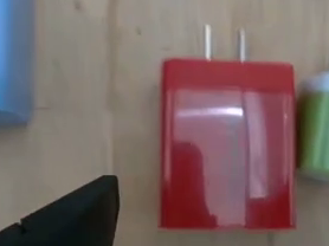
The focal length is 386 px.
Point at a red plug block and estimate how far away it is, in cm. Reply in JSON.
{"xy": [226, 142], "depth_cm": 12.0}
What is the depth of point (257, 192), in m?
0.12
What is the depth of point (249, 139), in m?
0.12
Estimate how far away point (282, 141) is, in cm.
12.2
